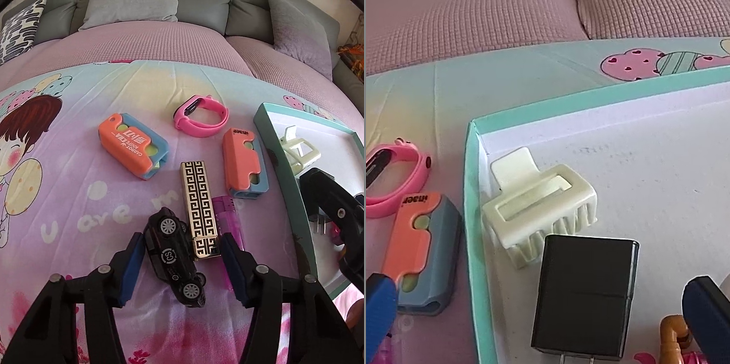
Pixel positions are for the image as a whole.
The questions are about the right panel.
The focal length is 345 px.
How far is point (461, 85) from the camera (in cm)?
29.1
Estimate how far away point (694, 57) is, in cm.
27.5
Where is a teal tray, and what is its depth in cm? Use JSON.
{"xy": [474, 285], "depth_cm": 14.5}
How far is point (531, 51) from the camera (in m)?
0.320
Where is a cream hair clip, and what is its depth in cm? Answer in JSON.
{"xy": [539, 209], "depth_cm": 16.0}
